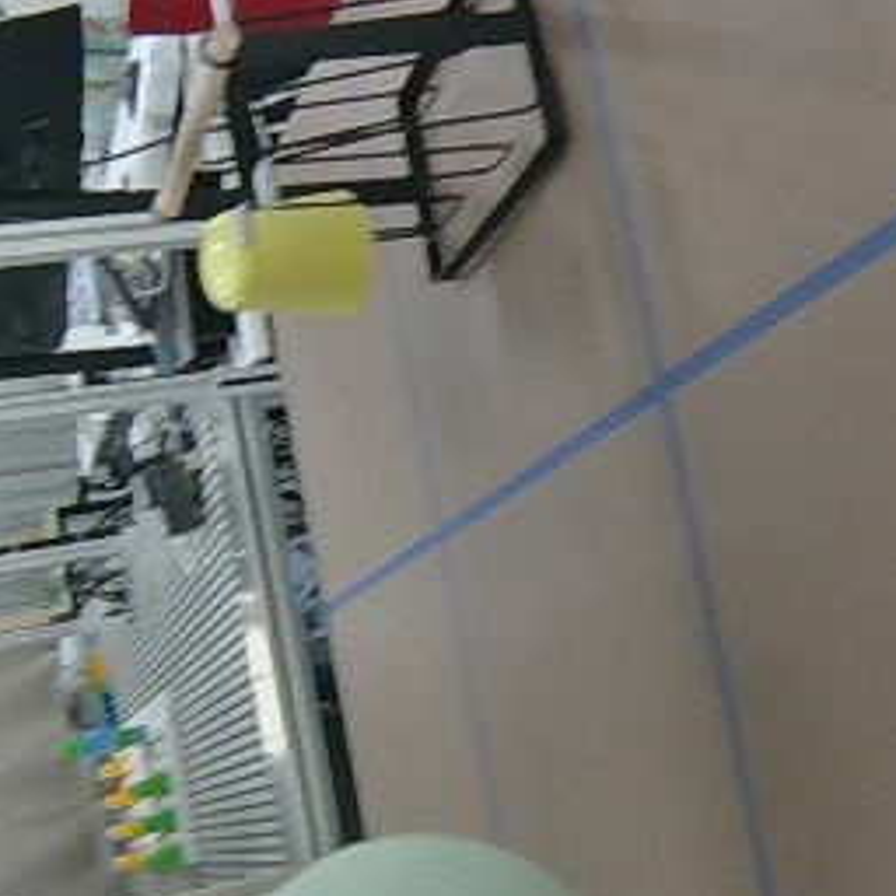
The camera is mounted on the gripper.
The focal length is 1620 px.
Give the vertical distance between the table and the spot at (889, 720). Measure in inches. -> 0.0
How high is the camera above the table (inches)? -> 13.7
